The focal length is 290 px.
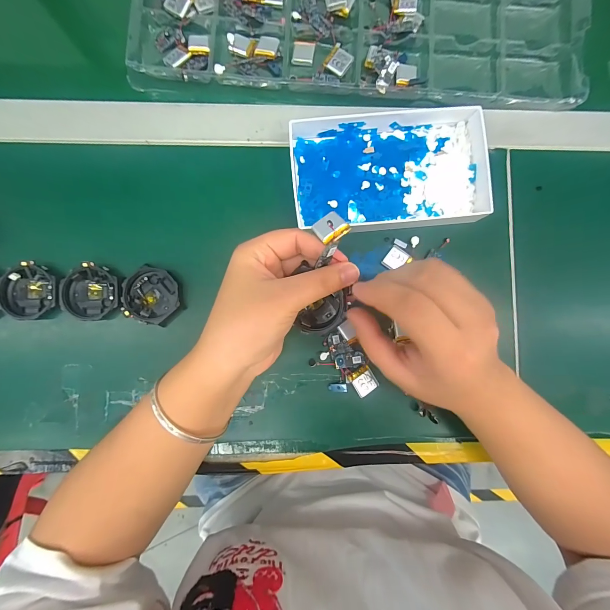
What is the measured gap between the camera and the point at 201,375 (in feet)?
0.614

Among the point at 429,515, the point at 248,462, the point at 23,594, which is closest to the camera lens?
the point at 23,594

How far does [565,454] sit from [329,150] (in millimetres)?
311

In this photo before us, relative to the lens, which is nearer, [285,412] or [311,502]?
[285,412]

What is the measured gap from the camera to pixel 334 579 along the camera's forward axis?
218mm

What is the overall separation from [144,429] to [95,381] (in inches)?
3.95

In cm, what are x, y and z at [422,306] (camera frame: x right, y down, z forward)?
(6.2, 0.1, 15.4)

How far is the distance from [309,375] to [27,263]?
0.881 ft

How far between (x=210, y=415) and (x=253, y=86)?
30.4 centimetres

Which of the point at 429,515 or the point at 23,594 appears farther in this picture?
the point at 429,515

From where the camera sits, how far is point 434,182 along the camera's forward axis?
0.274 metres

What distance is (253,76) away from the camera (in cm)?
28.4

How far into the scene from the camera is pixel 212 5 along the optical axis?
0.941ft

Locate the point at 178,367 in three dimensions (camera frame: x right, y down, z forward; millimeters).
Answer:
(-86, 43, 198)

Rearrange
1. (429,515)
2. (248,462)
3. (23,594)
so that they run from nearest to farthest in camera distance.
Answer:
(23,594)
(248,462)
(429,515)

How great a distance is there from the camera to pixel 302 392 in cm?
27.0

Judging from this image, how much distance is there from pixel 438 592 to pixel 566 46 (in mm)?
489

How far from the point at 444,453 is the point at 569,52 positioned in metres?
0.409

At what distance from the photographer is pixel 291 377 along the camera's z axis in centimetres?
27.1

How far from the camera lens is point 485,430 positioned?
0.220 metres

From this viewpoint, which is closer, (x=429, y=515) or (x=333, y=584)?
(x=333, y=584)

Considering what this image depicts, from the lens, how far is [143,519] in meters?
0.195

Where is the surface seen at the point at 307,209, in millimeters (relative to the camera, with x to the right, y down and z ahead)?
(2, -91, 276)
